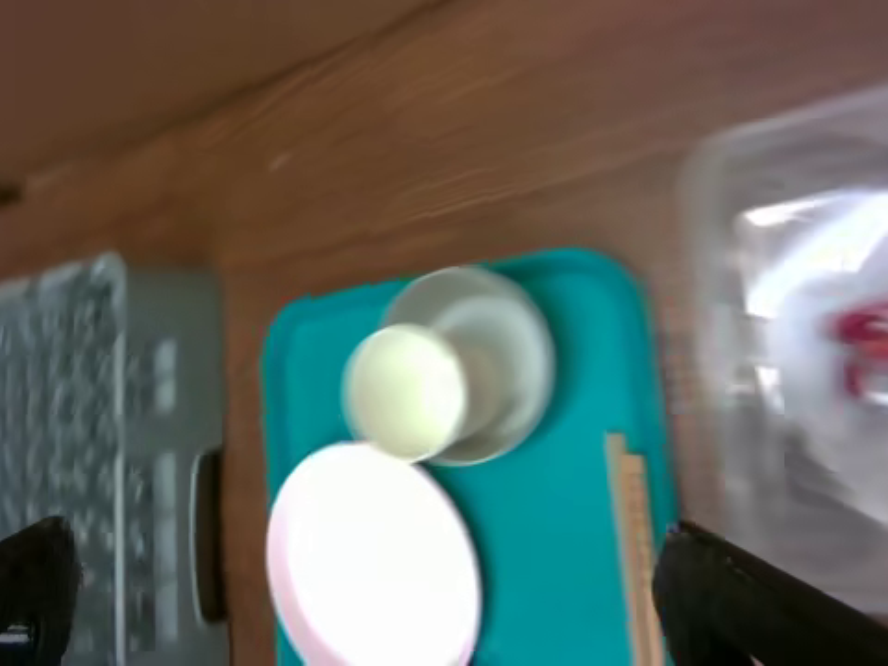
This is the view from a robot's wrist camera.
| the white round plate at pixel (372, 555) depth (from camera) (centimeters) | 44.7 |
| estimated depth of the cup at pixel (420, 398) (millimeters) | 338 |
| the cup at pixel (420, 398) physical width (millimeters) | 92 |
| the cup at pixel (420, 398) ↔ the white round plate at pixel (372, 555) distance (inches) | 6.8 |
